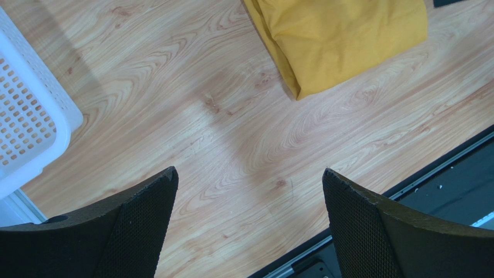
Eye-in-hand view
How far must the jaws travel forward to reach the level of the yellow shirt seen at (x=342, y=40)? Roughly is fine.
10 inches.
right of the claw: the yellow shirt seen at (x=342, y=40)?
Yep.
